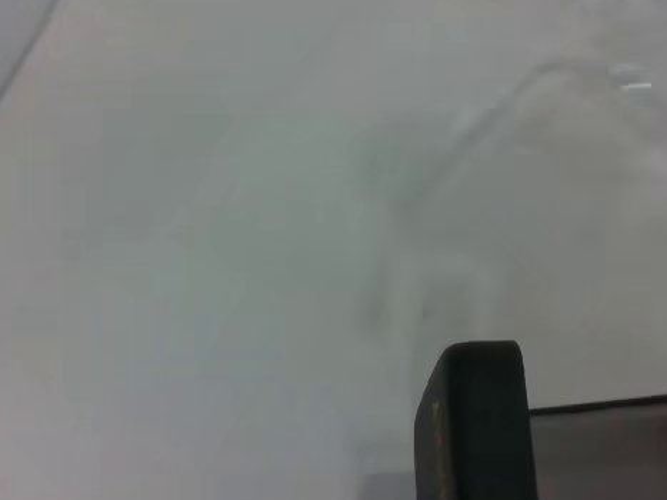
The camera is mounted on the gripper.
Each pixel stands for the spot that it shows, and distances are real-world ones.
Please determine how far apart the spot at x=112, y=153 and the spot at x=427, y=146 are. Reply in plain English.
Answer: The distance is about 146 millimeters.
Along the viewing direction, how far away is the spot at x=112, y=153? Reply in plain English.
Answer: Maybe 402 millimeters.
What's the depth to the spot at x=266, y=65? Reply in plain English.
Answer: Its depth is about 405 millimeters.
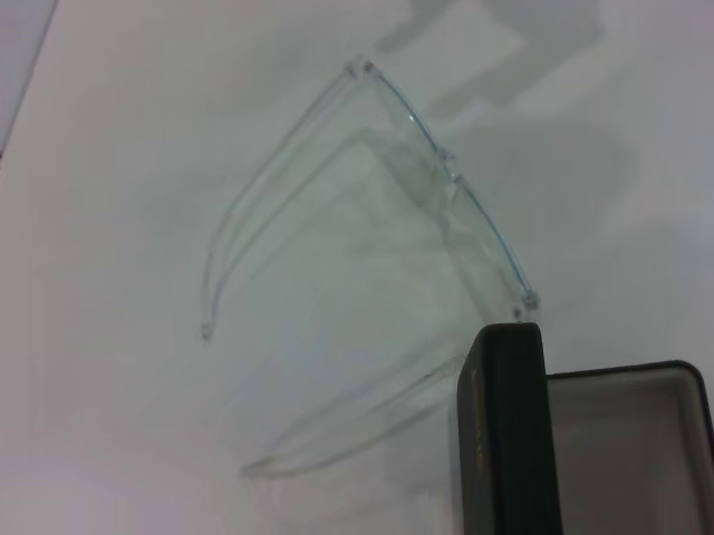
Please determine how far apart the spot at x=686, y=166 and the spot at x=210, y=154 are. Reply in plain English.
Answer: The distance is about 248 millimeters.
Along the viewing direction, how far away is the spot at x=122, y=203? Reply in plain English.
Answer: Maybe 388 millimeters.
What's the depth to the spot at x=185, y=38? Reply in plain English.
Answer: Its depth is about 430 millimeters.
